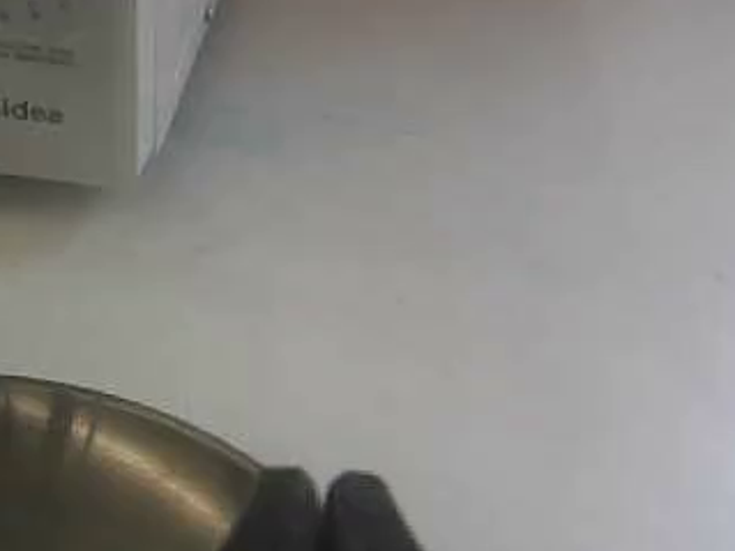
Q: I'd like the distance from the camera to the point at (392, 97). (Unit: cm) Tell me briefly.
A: 50.2 cm or so.
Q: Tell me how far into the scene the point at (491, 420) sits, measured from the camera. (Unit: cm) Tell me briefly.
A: 34.1 cm.
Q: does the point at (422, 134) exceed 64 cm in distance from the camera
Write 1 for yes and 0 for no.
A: 0
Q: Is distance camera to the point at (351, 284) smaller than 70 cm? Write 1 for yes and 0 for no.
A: 1
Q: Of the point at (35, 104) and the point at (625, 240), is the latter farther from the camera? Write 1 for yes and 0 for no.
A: 1
